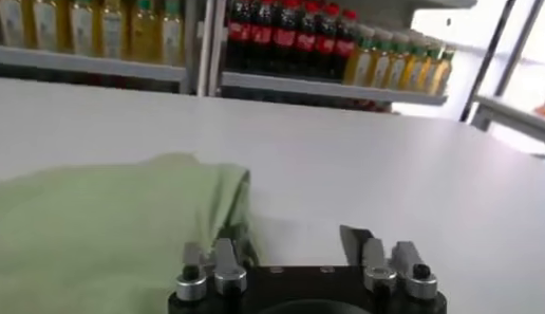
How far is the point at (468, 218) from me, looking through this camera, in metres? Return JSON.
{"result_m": 0.374}

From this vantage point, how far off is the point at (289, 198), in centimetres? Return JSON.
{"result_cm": 34.1}

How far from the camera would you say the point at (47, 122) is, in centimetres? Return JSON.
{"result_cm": 37.8}

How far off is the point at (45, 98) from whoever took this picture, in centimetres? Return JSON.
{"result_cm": 43.1}

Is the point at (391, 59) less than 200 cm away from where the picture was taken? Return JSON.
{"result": true}

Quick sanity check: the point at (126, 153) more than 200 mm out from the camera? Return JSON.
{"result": true}

